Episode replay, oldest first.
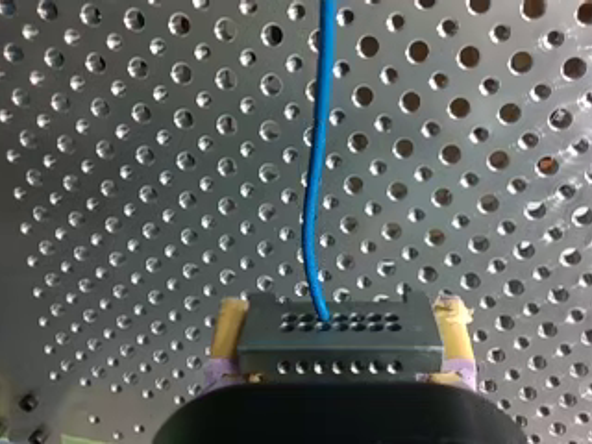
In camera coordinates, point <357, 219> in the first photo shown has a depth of 0.259 meters.
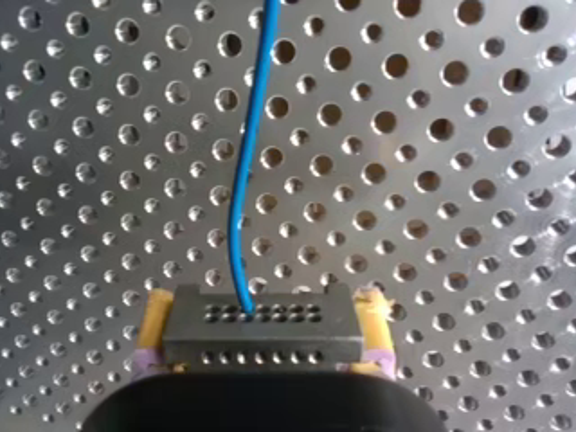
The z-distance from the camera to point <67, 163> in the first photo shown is 0.283 meters.
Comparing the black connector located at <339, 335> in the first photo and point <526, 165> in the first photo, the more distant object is point <526, 165> in the first photo.
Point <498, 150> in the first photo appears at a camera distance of 0.233 meters.
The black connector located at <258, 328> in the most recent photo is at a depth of 0.114 meters.
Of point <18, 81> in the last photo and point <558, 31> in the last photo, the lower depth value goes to point <558, 31> in the last photo.
